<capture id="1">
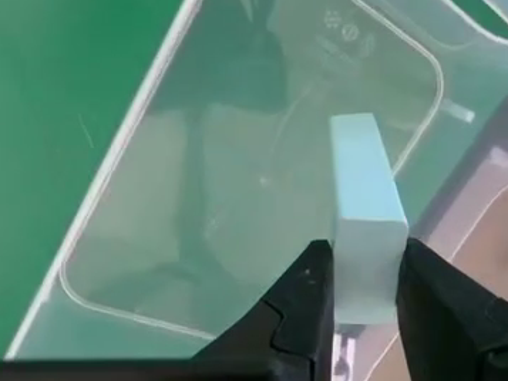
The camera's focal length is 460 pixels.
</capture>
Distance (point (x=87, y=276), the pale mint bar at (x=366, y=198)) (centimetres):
15.6
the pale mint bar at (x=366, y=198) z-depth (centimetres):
9.5
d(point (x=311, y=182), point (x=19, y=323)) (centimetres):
14.1
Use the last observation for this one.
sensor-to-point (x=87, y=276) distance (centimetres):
21.4
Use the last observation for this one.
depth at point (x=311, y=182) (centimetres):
21.9
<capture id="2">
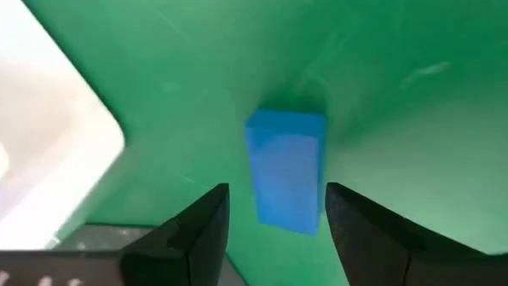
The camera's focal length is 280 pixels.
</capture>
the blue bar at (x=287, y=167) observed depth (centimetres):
11.0
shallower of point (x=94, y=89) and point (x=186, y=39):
point (x=186, y=39)
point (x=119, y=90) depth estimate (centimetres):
13.8
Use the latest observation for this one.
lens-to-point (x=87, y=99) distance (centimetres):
13.6
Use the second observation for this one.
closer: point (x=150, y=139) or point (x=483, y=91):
point (x=483, y=91)
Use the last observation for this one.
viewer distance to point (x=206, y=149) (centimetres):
14.5
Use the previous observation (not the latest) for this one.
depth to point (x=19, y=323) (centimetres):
21.4
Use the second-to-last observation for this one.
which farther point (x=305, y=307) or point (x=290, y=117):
point (x=290, y=117)
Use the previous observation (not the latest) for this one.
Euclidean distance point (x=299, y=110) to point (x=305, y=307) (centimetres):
14.2
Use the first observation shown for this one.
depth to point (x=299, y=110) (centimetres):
20.2
